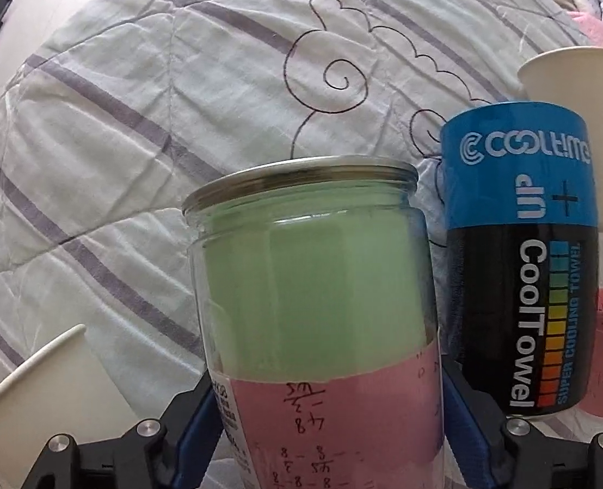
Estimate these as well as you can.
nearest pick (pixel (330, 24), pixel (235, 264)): Pixel (235, 264)
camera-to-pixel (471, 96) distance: 5.6in
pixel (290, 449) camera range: 2.4in
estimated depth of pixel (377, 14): 5.6in
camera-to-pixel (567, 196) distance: 3.2in
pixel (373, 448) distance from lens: 2.4in
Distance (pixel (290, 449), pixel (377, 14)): 7.4in
